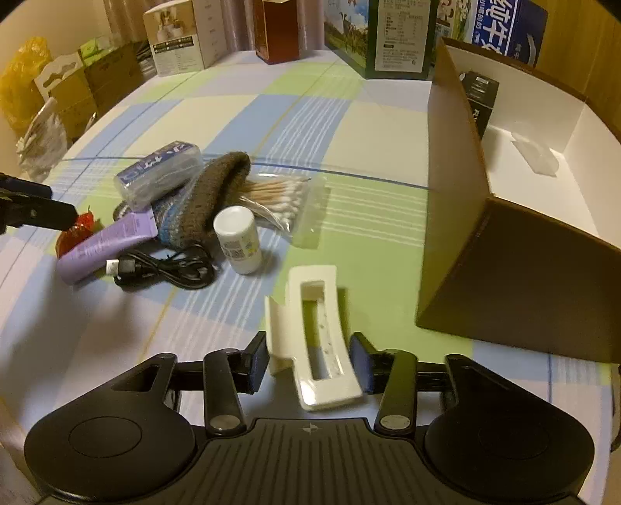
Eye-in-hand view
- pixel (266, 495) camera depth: 37 millimetres
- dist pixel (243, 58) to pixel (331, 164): 471 millimetres
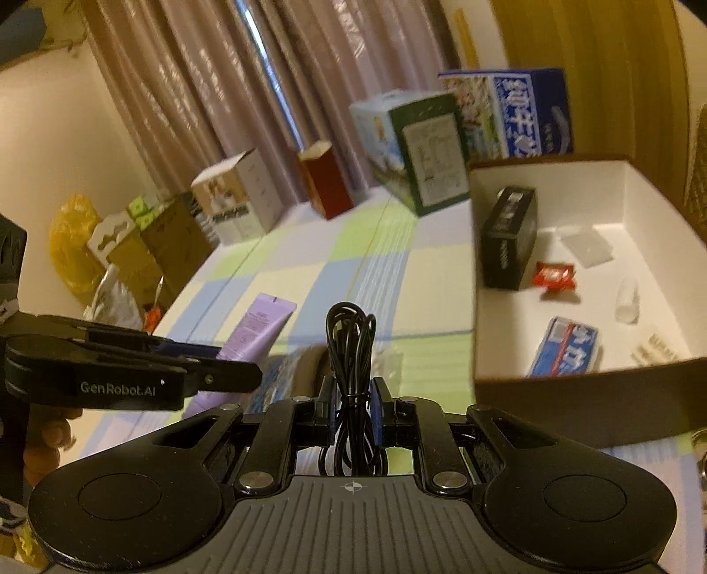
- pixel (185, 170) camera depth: 1648 millimetres
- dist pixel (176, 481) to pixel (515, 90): 586 millimetres
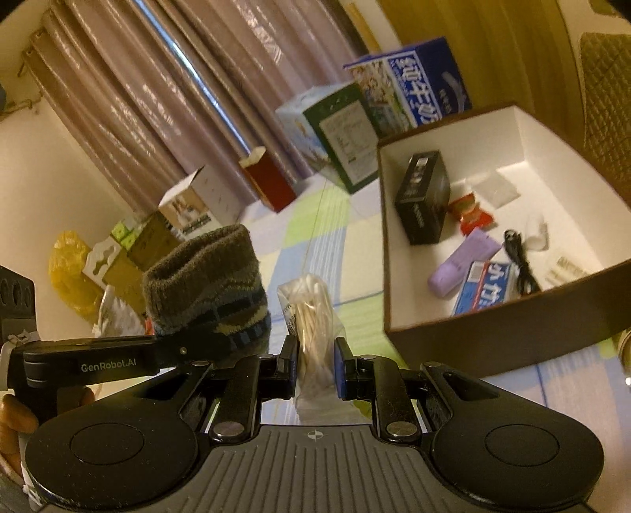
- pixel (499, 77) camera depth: 491 millimetres
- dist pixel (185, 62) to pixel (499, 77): 1402 millimetres
